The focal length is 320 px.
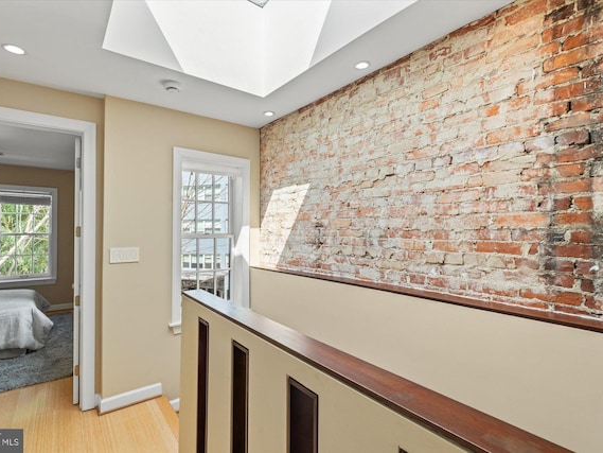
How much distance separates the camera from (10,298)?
3.96 m

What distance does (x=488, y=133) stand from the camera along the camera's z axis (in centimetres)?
170

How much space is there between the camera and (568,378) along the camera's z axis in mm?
1328

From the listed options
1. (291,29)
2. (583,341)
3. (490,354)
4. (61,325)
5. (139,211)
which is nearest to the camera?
(583,341)

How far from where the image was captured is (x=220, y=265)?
3420 mm

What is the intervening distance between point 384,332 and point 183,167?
2.32 metres

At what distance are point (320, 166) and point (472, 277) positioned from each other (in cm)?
147

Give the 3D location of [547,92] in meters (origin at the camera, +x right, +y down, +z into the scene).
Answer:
(1.11, -0.61, 1.50)

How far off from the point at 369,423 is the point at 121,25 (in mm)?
2337

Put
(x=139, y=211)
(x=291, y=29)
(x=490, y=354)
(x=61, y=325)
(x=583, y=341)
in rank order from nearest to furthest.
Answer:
(x=583, y=341), (x=490, y=354), (x=291, y=29), (x=139, y=211), (x=61, y=325)

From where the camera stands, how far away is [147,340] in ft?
8.80

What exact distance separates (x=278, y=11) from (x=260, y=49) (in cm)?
31

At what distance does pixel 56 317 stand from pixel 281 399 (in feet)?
18.6

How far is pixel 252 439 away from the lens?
108 centimetres

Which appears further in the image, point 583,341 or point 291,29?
point 291,29

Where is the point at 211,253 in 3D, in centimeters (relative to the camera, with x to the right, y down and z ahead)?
(-96, 28, 338)

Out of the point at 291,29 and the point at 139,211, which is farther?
the point at 139,211

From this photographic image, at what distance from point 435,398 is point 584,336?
1.05 m

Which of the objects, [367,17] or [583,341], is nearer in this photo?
[583,341]

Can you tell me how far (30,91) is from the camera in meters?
2.32

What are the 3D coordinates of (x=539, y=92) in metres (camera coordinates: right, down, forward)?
(1.09, -0.61, 1.53)

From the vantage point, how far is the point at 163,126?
2.82 meters

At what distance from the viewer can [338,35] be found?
1.92 m
